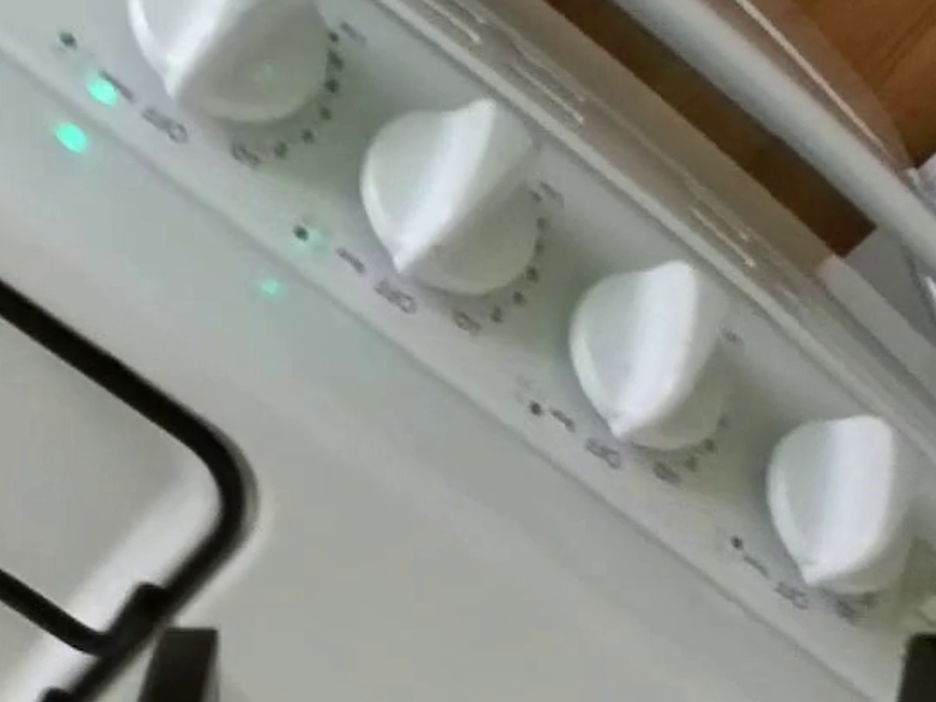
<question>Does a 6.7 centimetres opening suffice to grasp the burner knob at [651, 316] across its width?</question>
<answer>Yes.</answer>
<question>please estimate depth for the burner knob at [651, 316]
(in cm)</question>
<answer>32.6 centimetres.</answer>
